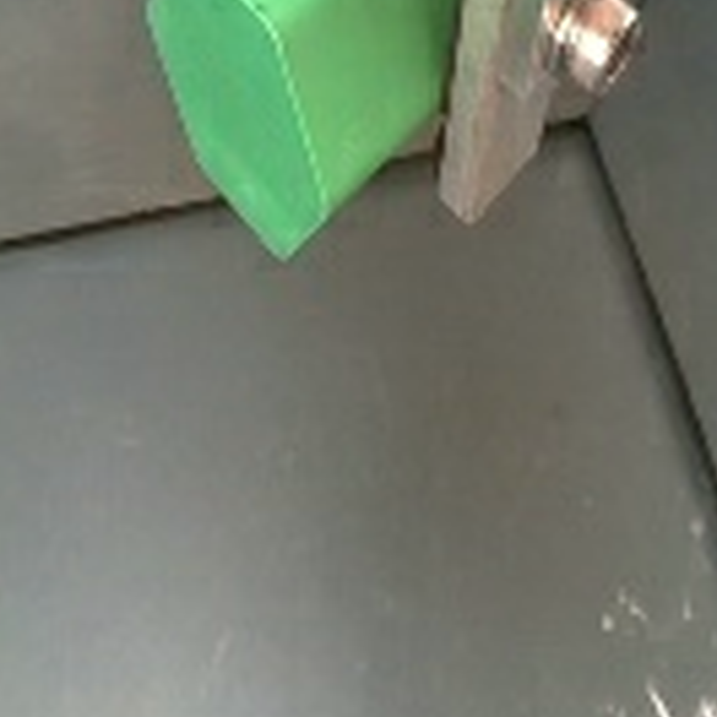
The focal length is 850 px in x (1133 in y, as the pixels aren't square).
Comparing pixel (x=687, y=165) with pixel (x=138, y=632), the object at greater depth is pixel (x=687, y=165).
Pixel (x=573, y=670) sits 28.2 cm from the camera.
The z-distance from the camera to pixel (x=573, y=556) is 29.6 cm.
